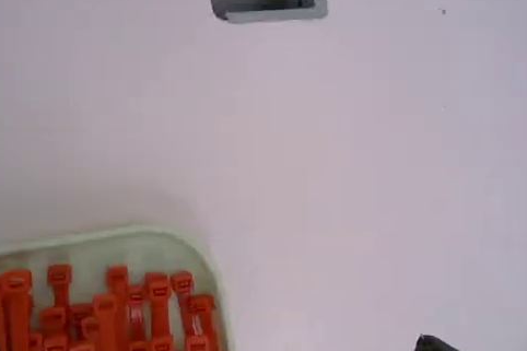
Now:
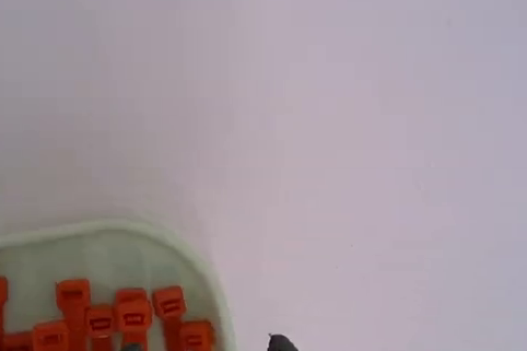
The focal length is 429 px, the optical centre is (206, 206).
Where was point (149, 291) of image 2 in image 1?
[168, 274]
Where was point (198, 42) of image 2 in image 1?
[198, 99]
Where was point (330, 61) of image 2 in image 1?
[292, 110]
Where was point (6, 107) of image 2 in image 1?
[66, 148]
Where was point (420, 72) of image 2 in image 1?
[358, 116]
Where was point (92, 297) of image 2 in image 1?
[130, 278]
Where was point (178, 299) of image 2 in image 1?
[189, 279]
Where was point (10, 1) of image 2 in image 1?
[68, 75]
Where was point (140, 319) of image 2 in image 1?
[164, 292]
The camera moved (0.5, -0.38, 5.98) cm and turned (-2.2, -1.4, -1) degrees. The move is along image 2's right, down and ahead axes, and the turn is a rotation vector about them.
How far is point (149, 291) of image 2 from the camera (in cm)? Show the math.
Same point in image 1: (168, 274)
Lens distortion: small
Without the rotation = (168, 274) rotated by (2.2, 1.4, 1) degrees = (178, 257)
Disparity in y = 257 − 291 = -34 px
Pixels from centre = 257 − 206 = 51 px
Depth = (focal length × move down − pixels from centre × move ahead) ÷ disparity = (429 × (-0.38) − 51 × 5.98) ÷ (-34) = (-163.02 − 304.98) ÷ (-34) = -468 ÷ (-34) = 13.8 cm
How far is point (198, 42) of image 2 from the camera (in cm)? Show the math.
Same point in image 1: (198, 99)
Lens distortion: small
Without the rotation = (198, 99) rotated by (2.2, 1.4, 1) degrees = (210, 81)
Disparity in y = 81 − 42 = 39 px
Pixels from centre = 81 − 206 = -125 px
Depth = (focal length × move down − pixels from centre × move ahead) ÷ disparity = (429 × (-0.38) − (-125) × 5.98) ÷ 39 = (-163.02 − (-747.5)) ÷ 39 = 584.48 ÷ 39 = 15.0 cm
